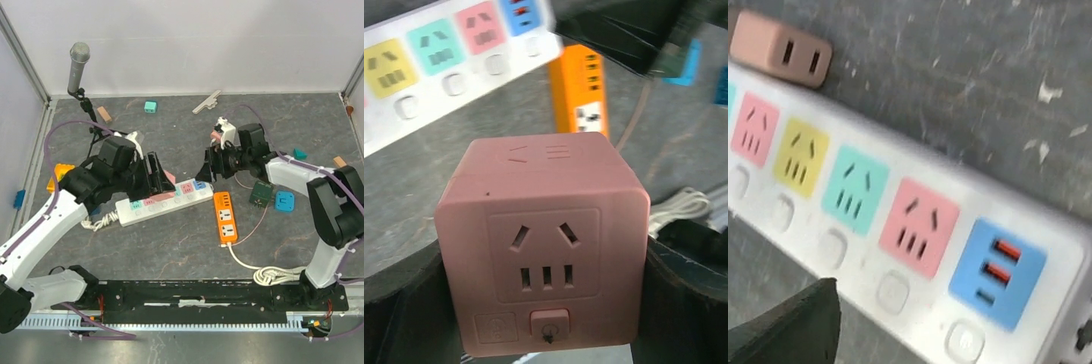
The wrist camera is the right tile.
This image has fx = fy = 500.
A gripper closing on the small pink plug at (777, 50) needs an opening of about 2.7 cm.
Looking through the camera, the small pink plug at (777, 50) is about 25.5 cm away.
